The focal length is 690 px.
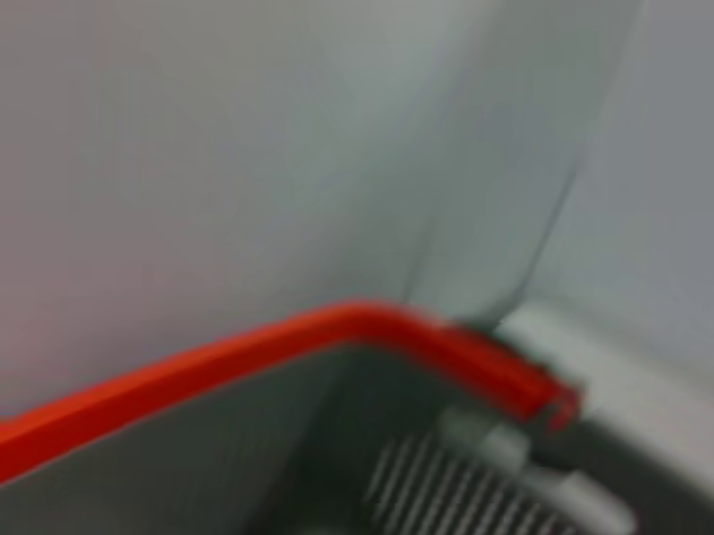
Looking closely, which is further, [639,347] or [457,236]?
[639,347]

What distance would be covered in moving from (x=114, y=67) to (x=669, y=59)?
683 millimetres

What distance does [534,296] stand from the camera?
923 mm

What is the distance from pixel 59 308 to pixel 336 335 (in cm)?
15.9

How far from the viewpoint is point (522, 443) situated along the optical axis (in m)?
0.382

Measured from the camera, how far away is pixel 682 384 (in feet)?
2.746

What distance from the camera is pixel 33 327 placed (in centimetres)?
29.0

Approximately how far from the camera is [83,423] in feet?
0.932

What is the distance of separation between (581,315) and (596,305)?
2.4 cm

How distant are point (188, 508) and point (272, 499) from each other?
0.251 ft

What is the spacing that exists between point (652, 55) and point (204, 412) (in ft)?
2.183

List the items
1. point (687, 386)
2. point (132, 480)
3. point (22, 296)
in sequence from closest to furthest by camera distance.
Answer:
point (22, 296) → point (132, 480) → point (687, 386)

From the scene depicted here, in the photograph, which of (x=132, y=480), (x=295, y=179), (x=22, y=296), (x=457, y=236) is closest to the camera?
(x=22, y=296)

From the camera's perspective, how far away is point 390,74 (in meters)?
0.411

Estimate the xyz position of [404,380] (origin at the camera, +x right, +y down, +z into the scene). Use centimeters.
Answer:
(2.8, 6.7, 40.9)

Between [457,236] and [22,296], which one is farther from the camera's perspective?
[457,236]

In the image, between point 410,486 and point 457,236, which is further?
point 457,236

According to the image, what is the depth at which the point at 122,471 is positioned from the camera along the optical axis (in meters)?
0.315

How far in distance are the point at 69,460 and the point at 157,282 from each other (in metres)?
0.091

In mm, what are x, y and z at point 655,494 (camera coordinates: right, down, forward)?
(145, 111, 339)

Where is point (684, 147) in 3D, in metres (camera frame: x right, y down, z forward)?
(0.364, -0.134, 0.779)

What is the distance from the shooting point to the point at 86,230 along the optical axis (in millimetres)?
287

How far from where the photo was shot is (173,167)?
306 mm
